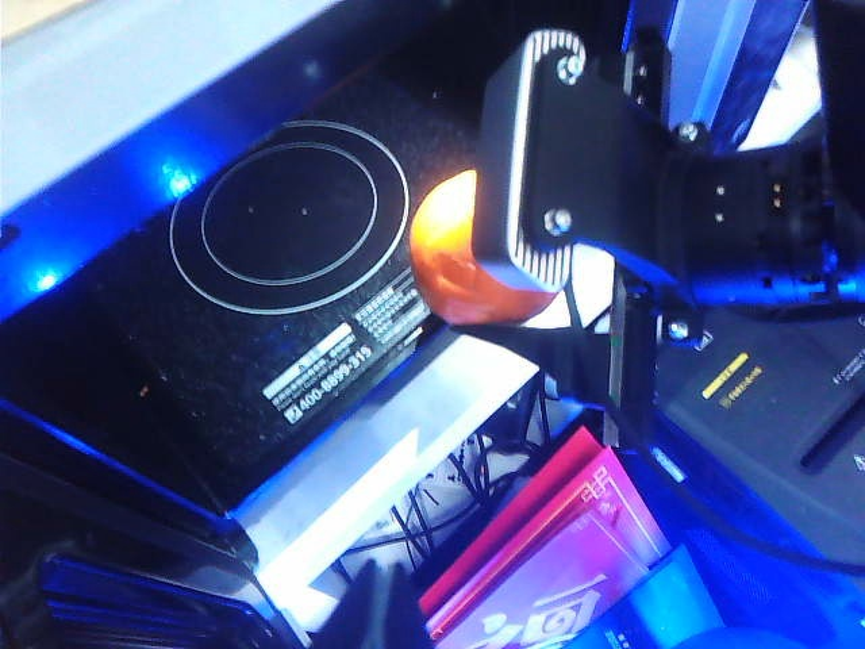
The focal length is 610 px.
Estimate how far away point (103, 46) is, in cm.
15.6
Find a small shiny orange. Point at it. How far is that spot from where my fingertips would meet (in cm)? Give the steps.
Where the fingertips would meet: pixel (384, 572), depth ≈ 9.5 cm
Small shiny orange: pixel (457, 290), depth ≈ 26.4 cm
Ahead = object depth − fingertip depth = 26.4 − 9.5 = 16.9 cm
Right of the fingertips ≈ 1.5 cm
Down from the fingertips ≈ -5.3 cm
Straight-line distance = √(ahead² + right² + down²) = √(16.9² + 1.5² + (-5.3)²) = 17.8 cm
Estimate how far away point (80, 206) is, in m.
0.151
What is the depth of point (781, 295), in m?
0.204
